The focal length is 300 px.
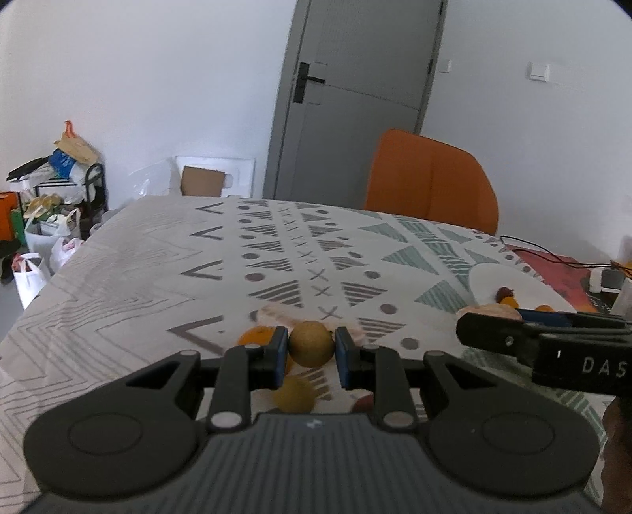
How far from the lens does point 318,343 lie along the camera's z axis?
0.437 feet

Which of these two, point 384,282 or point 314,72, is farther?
point 314,72

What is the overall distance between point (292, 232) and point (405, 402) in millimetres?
328

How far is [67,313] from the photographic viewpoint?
0.592 ft

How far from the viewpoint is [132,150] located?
133.6 centimetres

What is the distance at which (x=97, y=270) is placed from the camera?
0.24 m

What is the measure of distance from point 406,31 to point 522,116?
0.91m

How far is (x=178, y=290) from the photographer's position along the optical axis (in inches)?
9.48

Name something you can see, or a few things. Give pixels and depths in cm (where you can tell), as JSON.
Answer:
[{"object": "grey door", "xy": [356, 91], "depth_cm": 142.0}, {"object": "rack", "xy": [59, 190]}, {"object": "round tan-yellow fruit", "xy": [311, 343], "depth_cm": 13.3}, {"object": "peeled citrus segment", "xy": [256, 336], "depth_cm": 17.6}, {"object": "black cable", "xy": [556, 257]}]

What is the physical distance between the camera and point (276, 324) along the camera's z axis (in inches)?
8.61

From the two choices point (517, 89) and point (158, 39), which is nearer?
point (517, 89)

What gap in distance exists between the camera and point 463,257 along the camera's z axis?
418 millimetres

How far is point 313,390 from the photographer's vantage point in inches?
6.55

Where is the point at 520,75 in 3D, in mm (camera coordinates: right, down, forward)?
(863, -788, 800)

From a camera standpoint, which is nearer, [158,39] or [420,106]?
[158,39]

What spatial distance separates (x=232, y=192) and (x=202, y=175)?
0.20 meters

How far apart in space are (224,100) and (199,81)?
0.590 feet

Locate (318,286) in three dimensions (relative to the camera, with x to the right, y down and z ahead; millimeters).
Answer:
(5, 21, 284)
